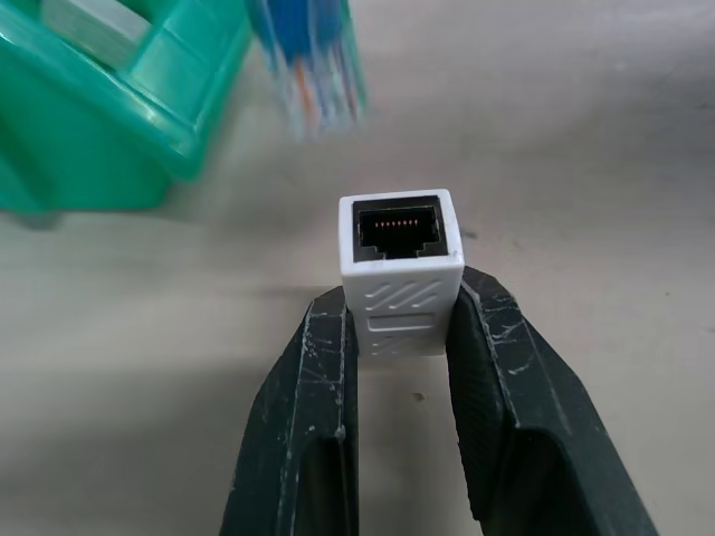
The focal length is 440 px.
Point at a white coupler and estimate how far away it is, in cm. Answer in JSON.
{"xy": [399, 265], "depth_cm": 7.6}
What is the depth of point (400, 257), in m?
0.081
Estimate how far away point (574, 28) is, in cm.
18.9
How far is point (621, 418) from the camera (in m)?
0.091
